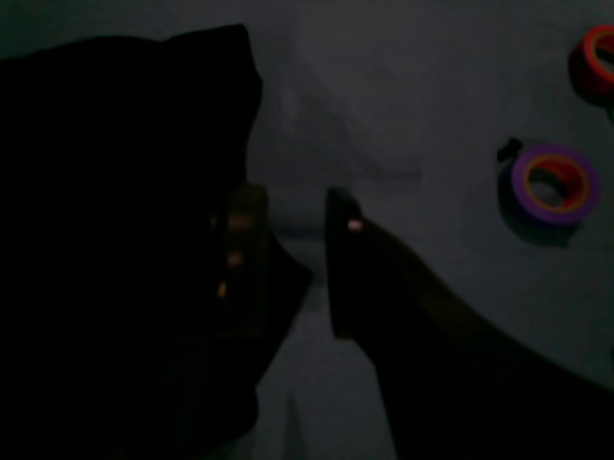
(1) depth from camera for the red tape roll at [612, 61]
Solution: About 24.8 centimeters.
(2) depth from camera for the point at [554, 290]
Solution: About 21.4 centimeters.
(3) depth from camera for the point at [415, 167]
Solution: About 22.6 centimeters.
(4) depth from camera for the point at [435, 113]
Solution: About 23.6 centimeters.
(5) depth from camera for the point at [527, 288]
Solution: About 21.3 centimeters.
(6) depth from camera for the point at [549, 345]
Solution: About 20.7 centimeters.
